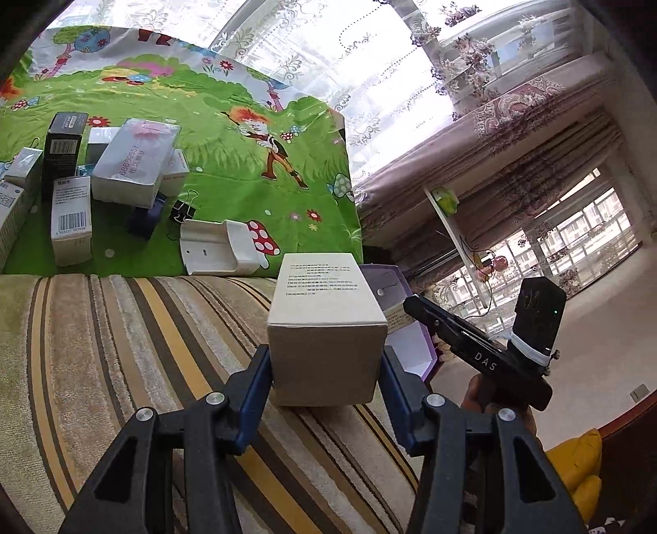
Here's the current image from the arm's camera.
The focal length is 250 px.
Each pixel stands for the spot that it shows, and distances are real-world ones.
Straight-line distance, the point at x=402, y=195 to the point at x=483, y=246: 81.6 centimeters.
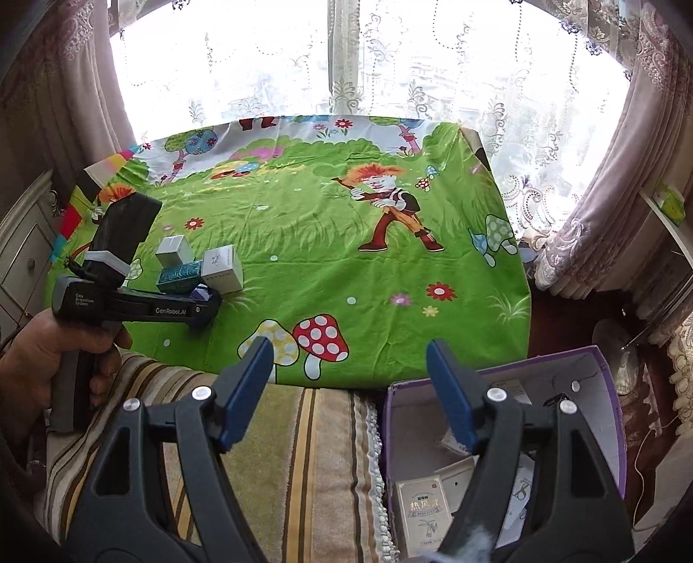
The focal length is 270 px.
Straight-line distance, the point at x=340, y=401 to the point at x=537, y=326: 108.6 centimeters.
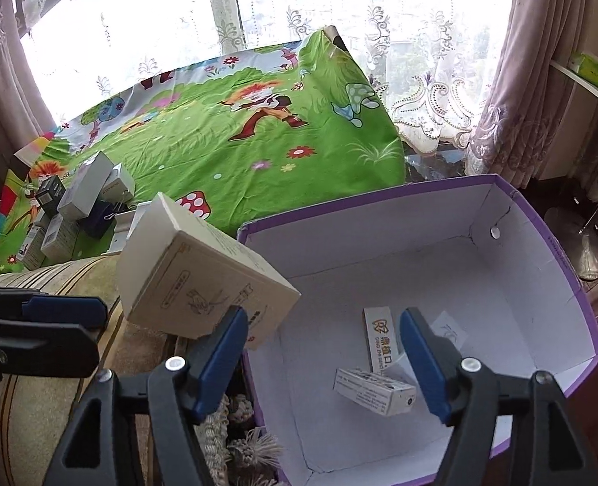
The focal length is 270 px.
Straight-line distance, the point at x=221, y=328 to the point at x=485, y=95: 115.9 centimeters.
